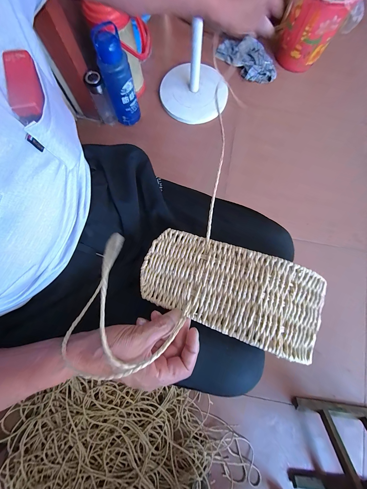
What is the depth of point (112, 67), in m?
0.716
